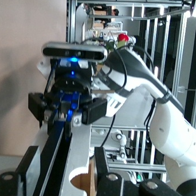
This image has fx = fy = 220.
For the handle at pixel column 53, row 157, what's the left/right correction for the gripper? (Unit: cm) left by 1.5 centimeters
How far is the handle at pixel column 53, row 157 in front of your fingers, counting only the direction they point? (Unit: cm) 3.8 centimeters
